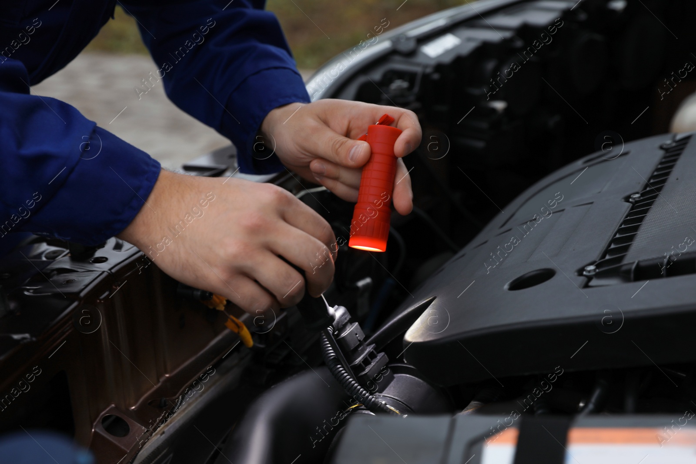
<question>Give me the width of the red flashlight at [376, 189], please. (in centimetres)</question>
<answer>Approx. 2.3 centimetres</answer>
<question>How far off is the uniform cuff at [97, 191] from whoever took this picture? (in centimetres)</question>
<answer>Approx. 57.2 centimetres</answer>
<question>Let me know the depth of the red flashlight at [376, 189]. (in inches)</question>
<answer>Approx. 25.0 inches</answer>
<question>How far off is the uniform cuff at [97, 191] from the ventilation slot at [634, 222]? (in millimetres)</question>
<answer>Approx. 380 millimetres</answer>
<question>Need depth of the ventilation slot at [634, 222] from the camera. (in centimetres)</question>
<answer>Approx. 63.9 centimetres</answer>
